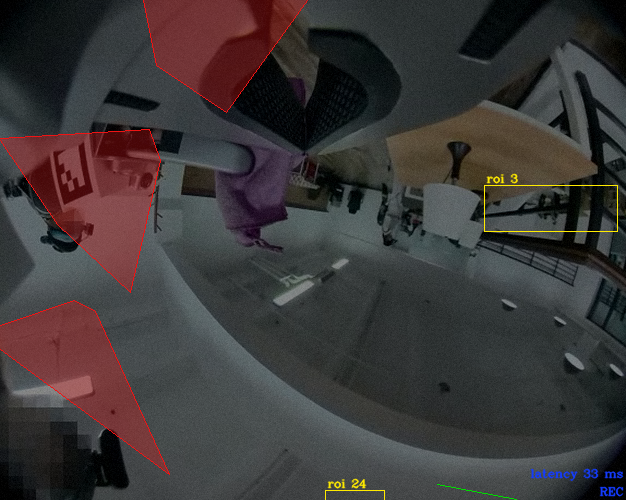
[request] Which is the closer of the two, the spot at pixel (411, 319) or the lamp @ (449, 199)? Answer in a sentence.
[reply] The lamp @ (449, 199) is closer.
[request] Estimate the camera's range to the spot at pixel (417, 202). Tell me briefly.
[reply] Estimated at 2.3 meters.
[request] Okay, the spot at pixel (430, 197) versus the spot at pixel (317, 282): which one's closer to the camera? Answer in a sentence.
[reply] Pretty sure it's the spot at pixel (430, 197).
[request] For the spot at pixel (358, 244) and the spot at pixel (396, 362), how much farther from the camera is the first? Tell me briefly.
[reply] 3.7 meters behind.
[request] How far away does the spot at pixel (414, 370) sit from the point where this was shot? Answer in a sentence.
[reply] It's 2.7 meters away.
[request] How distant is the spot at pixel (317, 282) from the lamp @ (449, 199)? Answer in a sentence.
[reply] The distance is about 3.5 meters.
